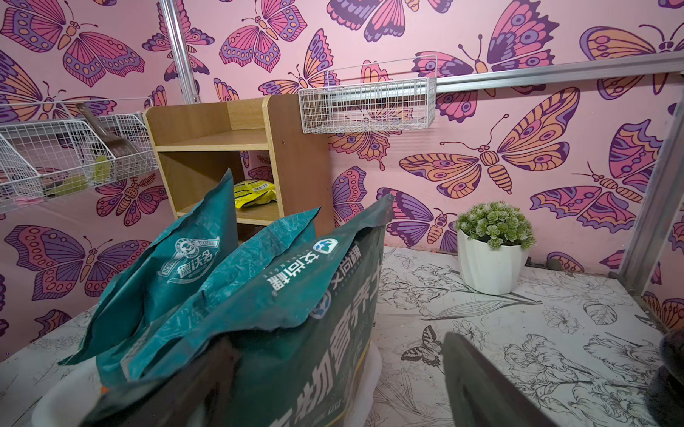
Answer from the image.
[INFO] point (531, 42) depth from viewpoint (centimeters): 51.2
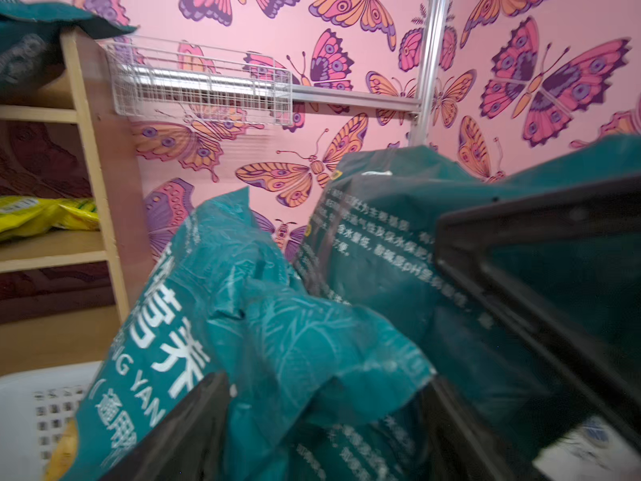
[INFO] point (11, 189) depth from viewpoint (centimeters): 51.0
